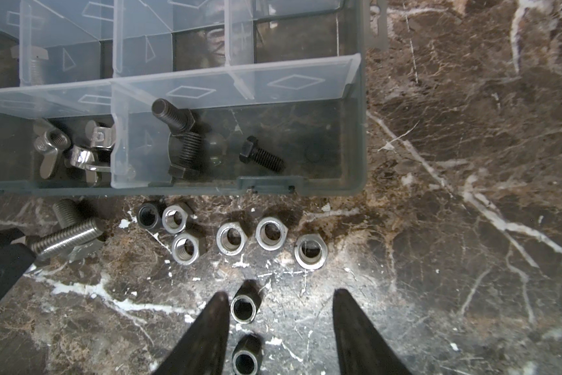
From the camera's view, which way, left or right, would the silver screw @ (79, 233) need to slide to meet the gripper?
A: left
B: right
=> B: right
Panning which way, right or left, would be a mistake if you want the silver screw @ (79, 233) centred in the shot?
A: left
B: right
=> B: right
